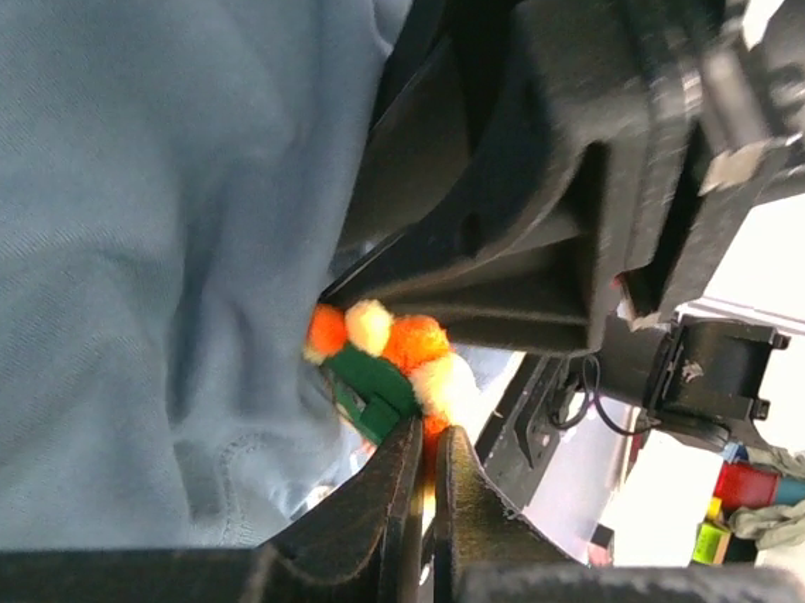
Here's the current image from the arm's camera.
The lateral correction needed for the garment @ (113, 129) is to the left.
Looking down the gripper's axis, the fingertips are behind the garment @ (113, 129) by 32 mm.
